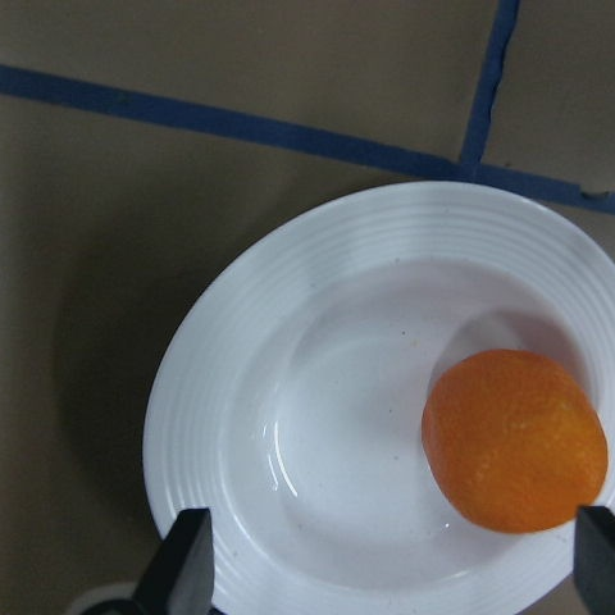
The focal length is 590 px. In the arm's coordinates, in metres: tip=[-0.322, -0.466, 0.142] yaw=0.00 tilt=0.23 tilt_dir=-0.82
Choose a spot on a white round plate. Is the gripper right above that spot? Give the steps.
White round plate: at (300, 370)
Where the gripper would land: (335, 386)
Gap right in the image ≈ -0.014 m
Gap up in the image ≈ 0.009 m
Image right, in the arm's axes = (cos(yaw), sin(yaw)) = (cos(0.00), sin(0.00)) = (1.000, 0.000)
Image up, in the arm's axes = (-sin(yaw), cos(yaw)) = (0.000, 1.000)
Move = gap right × image right + gap up × image up = -0.014 × (1.000, 0.000) + 0.009 × (0.000, 1.000) = (-0.014, 0.009) m
New position = tip + move = (-0.322, -0.466) + (-0.014, 0.009) = (-0.336, -0.457) m
Length of the move = √((-0.014)² + 0.009²) = 0.017 m
Lined up (within 0.02 m)? 0.017 < 0.02, so yes
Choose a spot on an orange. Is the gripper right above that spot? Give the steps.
Orange: at (513, 438)
Where the gripper would land: (335, 386)
Gap right in the image ≈ 0.060 m
Gap up in the image ≈ -0.007 m
Image right, in the arm's axes = (cos(yaw), sin(yaw)) = (cos(0.00), sin(0.00)) = (1.000, 0.000)
Image up, in the arm's axes = (-sin(yaw), cos(yaw)) = (0.000, 1.000)
Move = gap right × image right + gap up × image up = 0.060 × (1.000, 0.000) + (-0.007) × (0.000, 1.000) = (0.060, -0.007) m
New position = tip + move = (-0.322, -0.466) + (0.060, -0.007) = (-0.262, -0.473) m
Length of the move = √(0.060² + (-0.007)²) = 0.060 m
Lined up (within 0.02 m)? 0.060 ≥ 0.02, so no
